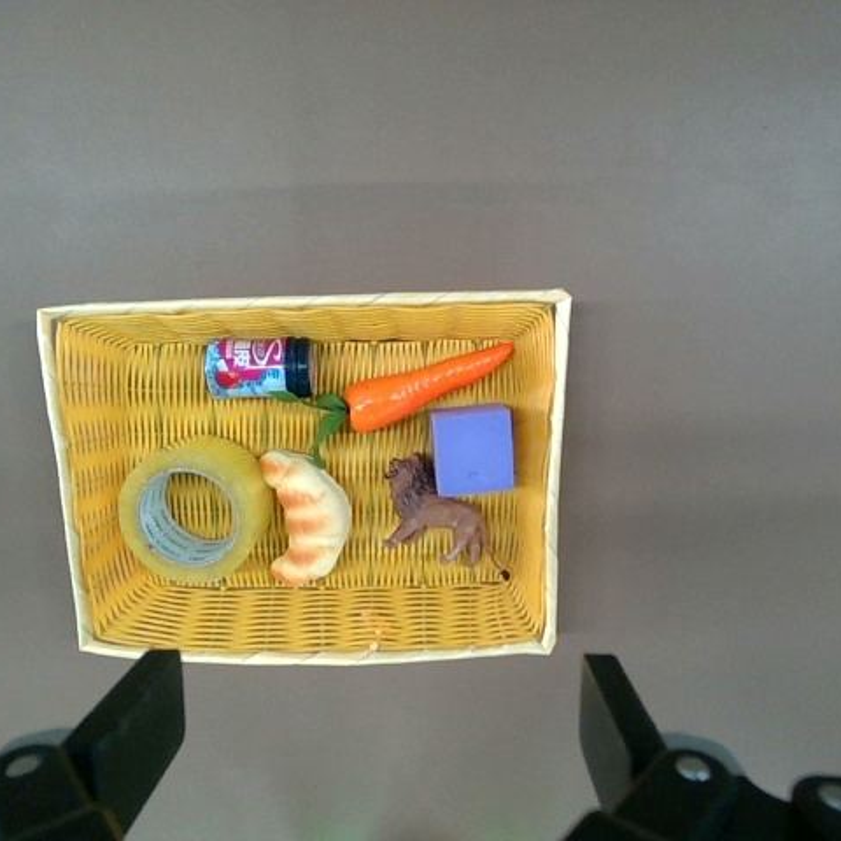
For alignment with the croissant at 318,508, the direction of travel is left.
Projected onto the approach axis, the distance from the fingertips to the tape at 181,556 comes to 15.0 inches.
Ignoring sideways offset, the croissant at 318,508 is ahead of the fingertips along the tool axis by 14.8 inches.
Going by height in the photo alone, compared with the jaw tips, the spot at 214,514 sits higher.
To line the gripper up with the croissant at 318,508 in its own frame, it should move 3.1 inches to the left and 2.1 inches down.
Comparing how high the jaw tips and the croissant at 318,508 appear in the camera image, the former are lower.
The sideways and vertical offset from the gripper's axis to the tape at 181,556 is 7.5 inches to the left and 3.7 inches down.
